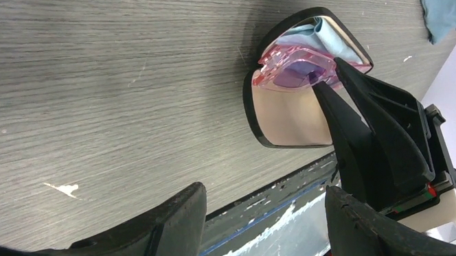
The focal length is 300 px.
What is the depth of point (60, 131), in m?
0.16
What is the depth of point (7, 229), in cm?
16.8
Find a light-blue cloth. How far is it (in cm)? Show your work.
Location: (316, 36)
Endpoints: (320, 50), (327, 22)
Span in pixels = sqrt((327 - 320)^2 + (50 - 22)^2) = 29 px
Physical span ≈ 2.3 cm
Depth = focal length * physical span / span in pixels = 300 * 2.3 / 29 = 23.8 cm
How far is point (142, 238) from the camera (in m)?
0.08
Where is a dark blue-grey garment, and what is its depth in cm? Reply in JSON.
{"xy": [452, 0], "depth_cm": 42.3}
